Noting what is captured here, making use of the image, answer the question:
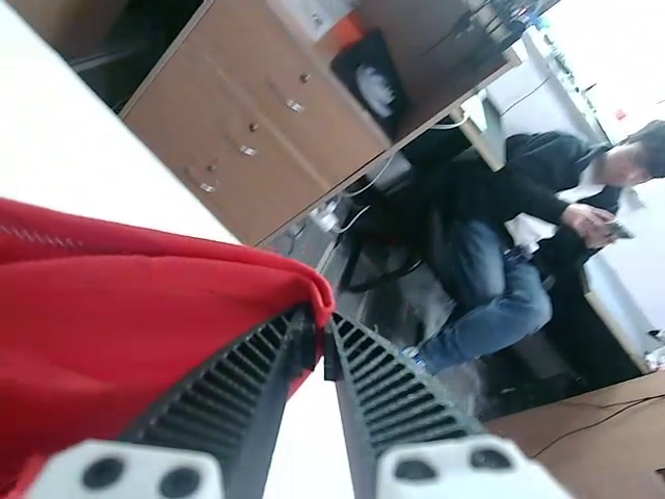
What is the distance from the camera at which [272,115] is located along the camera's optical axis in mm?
1165

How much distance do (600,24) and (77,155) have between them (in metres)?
2.190

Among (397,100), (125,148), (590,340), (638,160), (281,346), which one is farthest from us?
(590,340)

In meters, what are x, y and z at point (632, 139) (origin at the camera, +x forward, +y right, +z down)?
(1.524, 0.942, -0.357)

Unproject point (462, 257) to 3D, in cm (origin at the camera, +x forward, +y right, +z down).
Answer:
(155.7, 40.2, 2.4)

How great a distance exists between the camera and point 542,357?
86.96 inches

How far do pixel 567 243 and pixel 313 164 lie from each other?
0.998m

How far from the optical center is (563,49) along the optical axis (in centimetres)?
198.7

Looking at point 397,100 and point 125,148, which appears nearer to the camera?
point 125,148

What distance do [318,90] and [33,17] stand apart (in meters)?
0.668

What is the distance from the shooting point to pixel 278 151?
121.0 cm

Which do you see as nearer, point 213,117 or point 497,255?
point 213,117

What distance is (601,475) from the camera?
4.560ft

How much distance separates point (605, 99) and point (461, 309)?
123.4 centimetres

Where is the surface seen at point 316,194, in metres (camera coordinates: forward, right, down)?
(1.249, -0.068, -0.147)

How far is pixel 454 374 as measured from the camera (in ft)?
6.587

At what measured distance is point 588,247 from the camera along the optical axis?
1.587 metres

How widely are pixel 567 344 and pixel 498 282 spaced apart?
23.93 inches

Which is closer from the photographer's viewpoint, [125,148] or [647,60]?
[125,148]

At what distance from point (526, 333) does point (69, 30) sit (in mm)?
1507

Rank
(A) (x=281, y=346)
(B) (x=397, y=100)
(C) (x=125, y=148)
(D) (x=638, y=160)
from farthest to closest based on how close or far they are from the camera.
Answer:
(D) (x=638, y=160) > (B) (x=397, y=100) > (C) (x=125, y=148) > (A) (x=281, y=346)

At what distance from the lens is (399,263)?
2103 millimetres

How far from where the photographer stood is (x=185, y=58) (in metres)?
1.146
